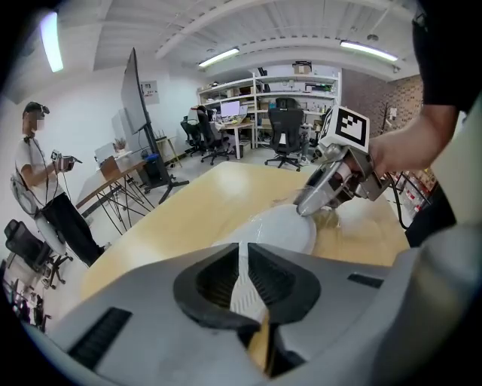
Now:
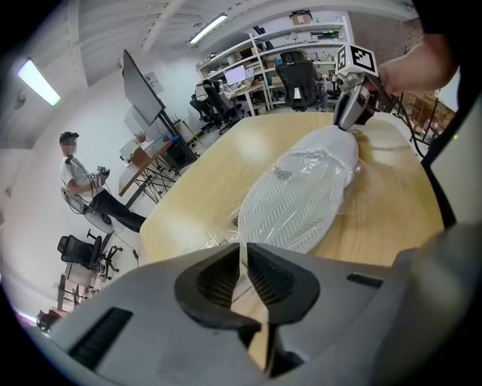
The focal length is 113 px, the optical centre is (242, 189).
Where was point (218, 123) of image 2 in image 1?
[202, 150]
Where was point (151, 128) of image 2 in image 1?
[133, 137]
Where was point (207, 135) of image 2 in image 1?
[189, 159]
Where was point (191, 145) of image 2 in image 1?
[170, 165]
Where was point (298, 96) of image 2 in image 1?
[283, 141]
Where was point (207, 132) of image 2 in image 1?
[190, 156]
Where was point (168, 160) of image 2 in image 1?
[141, 175]
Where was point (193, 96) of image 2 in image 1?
[186, 117]
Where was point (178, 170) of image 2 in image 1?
[150, 189]
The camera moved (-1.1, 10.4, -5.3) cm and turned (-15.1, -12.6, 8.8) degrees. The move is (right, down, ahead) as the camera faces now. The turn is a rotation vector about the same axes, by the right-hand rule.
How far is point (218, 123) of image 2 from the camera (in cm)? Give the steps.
Same point in image 1: (202, 150)
Lens distortion: too large to triangulate
Depth ≈ 301.2 cm
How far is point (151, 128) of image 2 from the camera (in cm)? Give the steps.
Same point in image 1: (133, 137)
Lens distortion: too large to triangulate
Depth ≈ 161.4 cm
